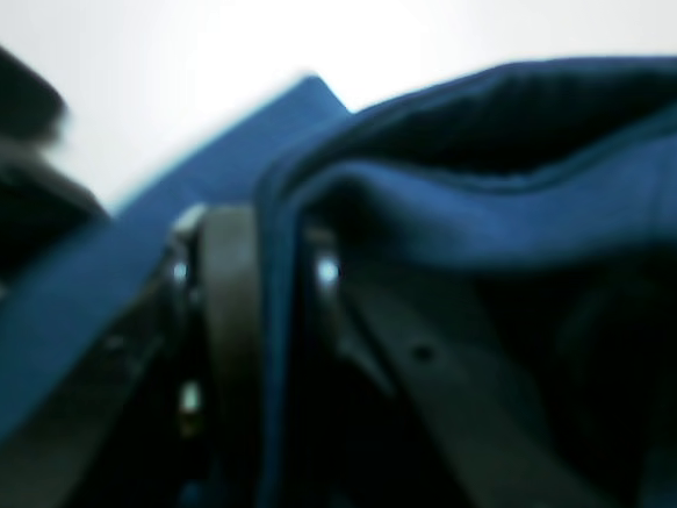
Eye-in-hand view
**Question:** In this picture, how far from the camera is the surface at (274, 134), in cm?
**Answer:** 19.8

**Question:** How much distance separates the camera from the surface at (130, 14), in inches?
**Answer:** 8.3

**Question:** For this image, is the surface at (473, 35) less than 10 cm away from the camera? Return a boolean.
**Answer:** false

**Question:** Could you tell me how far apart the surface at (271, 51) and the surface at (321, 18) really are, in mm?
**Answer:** 22

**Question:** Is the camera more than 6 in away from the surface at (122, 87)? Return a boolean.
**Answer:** true

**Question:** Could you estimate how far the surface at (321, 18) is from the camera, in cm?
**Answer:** 22.4

